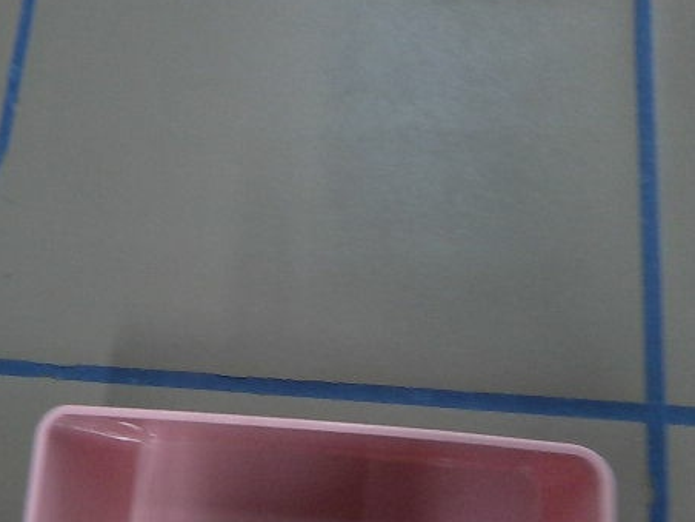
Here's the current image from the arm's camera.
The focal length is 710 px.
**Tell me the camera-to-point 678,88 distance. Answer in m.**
0.440

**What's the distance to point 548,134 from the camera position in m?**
0.439

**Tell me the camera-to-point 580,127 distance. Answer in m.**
0.439

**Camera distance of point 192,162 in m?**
0.453

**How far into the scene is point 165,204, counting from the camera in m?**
0.446

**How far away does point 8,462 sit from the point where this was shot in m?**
0.409

